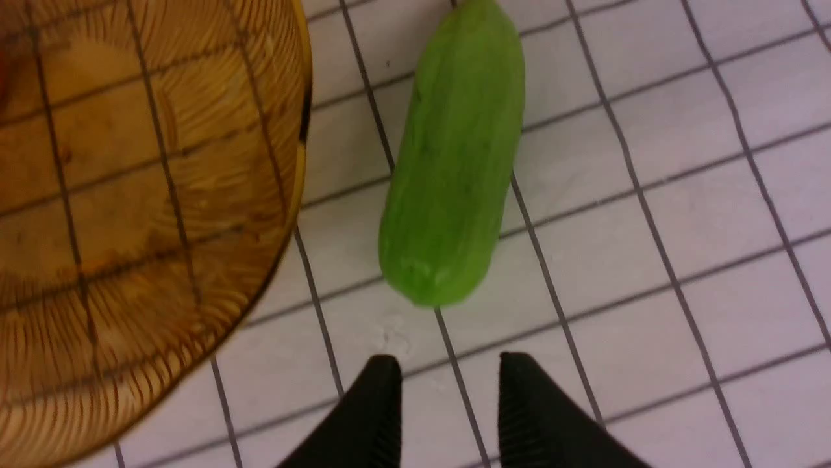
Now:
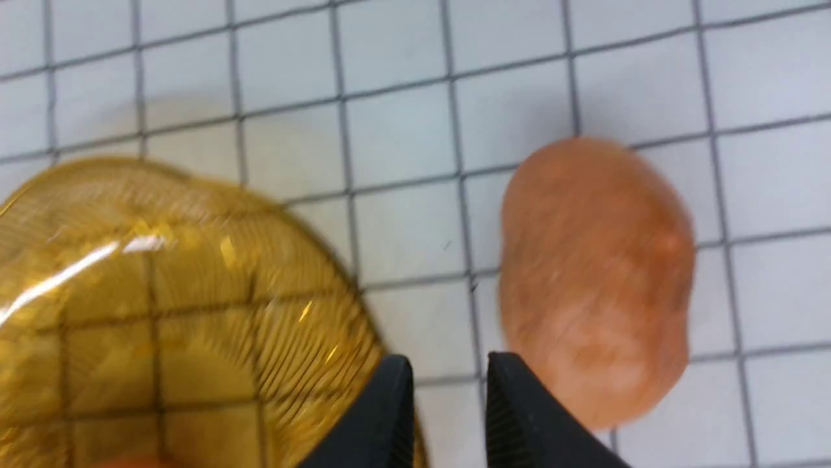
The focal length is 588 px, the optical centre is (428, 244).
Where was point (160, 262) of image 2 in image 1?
out of view
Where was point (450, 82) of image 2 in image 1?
out of view
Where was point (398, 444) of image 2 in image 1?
on the gripper
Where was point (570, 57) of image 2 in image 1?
out of view
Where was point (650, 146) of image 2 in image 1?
out of view
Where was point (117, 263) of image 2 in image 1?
out of view
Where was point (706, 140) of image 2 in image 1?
out of view
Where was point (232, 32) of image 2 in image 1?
out of view
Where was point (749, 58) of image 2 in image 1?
out of view
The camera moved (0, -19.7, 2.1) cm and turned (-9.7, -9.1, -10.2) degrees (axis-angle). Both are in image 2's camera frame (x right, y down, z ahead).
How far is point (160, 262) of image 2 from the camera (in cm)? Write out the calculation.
In image 1: out of view, so can't triangulate
Depth: about 25.3 cm
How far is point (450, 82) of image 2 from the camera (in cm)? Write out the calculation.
In image 1: out of view, so can't triangulate
Depth: about 23.9 cm
